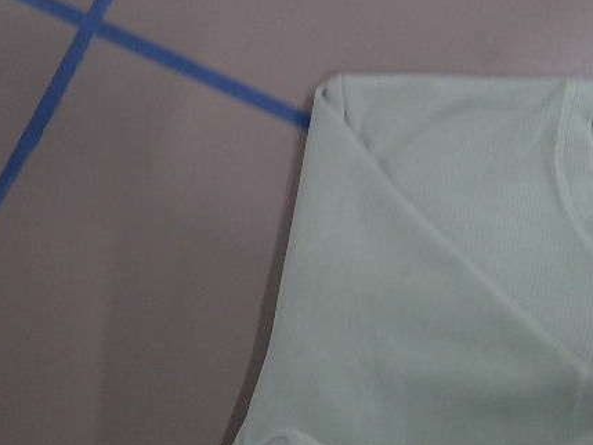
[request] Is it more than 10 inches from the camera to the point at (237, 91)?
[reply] Yes
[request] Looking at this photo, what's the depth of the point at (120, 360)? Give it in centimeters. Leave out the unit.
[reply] 32.9
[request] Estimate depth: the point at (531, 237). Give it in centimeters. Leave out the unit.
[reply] 37.2
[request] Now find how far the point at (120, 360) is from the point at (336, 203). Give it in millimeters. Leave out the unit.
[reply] 143
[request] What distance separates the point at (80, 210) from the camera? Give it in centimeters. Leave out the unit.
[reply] 33.7
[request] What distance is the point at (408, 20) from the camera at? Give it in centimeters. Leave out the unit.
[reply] 38.8
